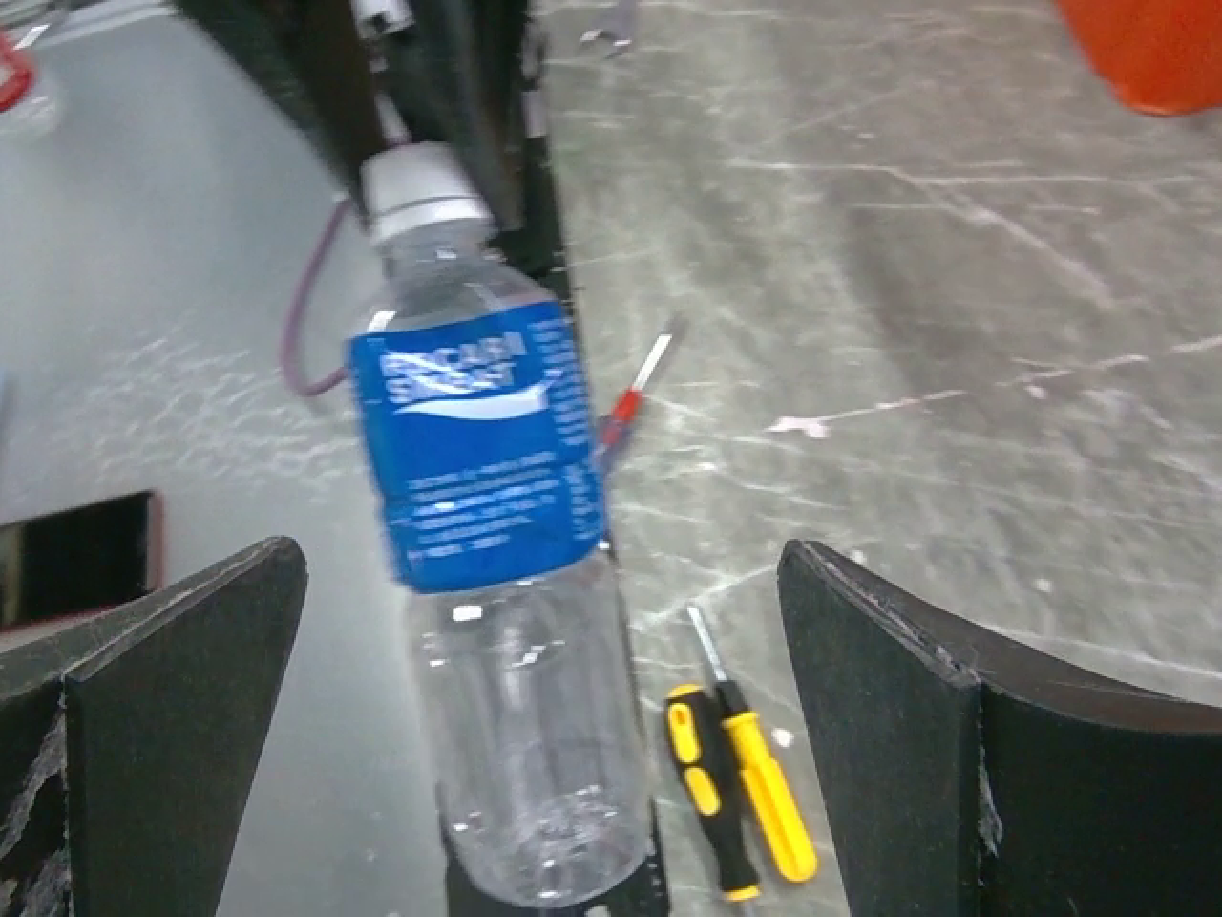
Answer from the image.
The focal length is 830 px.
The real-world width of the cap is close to 2.9 centimeters.
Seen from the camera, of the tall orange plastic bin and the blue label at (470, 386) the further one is the tall orange plastic bin.
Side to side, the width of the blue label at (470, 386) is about 5.8 centimeters.
